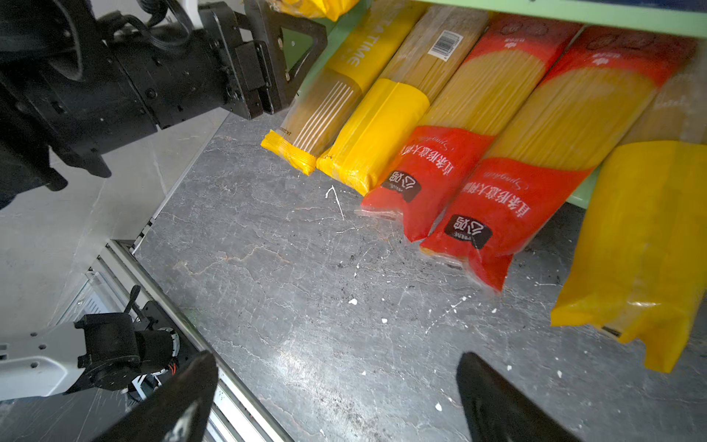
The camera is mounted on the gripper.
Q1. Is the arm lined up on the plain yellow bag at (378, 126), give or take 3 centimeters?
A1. no

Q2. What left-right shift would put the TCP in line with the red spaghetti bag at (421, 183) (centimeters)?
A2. Relative to the jaws, the side-to-side position of the red spaghetti bag at (421, 183) is 7.2 centimeters right.

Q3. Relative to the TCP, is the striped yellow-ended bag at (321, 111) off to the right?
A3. no

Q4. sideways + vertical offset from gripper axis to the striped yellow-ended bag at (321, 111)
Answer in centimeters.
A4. The sideways and vertical offset from the gripper's axis to the striped yellow-ended bag at (321, 111) is 2.6 centimeters left and 6.5 centimeters up.

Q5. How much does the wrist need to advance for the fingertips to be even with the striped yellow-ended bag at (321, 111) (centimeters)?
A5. In the pointing direction, the distance still to close between the jaws and the striped yellow-ended bag at (321, 111) is 26.9 centimeters.

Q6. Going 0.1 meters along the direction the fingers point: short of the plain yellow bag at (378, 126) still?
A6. yes

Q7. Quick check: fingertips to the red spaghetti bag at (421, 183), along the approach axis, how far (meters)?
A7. Along the tool axis, the red spaghetti bag at (421, 183) sits beyond the tool tip by 0.157 meters.

